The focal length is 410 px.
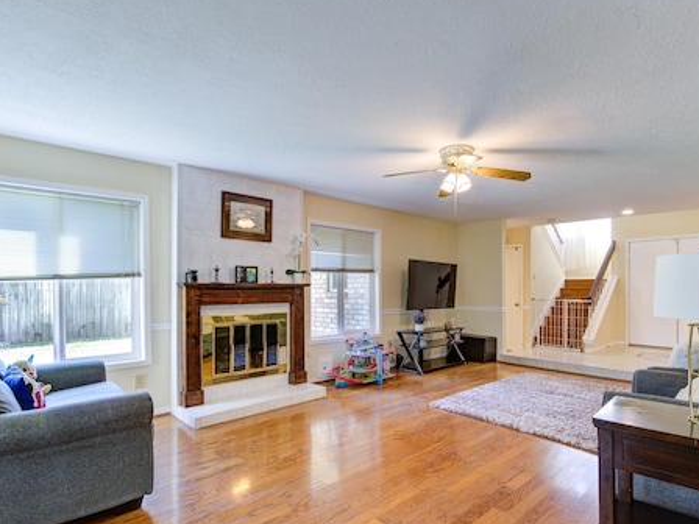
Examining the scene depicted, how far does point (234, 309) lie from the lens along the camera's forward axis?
14.4ft

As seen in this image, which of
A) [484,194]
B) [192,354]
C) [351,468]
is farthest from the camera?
[484,194]

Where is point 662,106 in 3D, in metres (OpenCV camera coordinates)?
(1.99, -0.98, 2.57)

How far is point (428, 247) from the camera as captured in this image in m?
6.89

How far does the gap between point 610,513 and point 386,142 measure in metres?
2.76

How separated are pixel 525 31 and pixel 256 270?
3436 millimetres

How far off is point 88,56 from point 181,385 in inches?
113

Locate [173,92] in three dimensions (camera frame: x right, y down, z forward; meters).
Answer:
(-1.04, -1.00, 2.62)

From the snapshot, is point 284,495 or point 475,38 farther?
point 284,495

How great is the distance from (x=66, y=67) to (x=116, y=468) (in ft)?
7.16

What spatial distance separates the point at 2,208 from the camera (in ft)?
11.4

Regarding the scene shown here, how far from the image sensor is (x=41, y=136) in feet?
11.4

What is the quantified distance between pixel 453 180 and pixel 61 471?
3186mm

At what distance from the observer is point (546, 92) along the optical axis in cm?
244

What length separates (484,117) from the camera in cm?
281

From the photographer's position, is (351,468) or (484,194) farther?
(484,194)

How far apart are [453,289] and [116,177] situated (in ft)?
16.7

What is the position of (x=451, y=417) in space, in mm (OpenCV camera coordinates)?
(989, 1499, 3836)

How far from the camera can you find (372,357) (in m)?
5.38

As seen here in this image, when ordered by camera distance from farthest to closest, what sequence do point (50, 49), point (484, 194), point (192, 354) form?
point (484, 194)
point (192, 354)
point (50, 49)

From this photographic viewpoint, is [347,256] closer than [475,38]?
No

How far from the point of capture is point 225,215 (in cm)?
440

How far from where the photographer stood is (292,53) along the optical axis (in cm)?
215
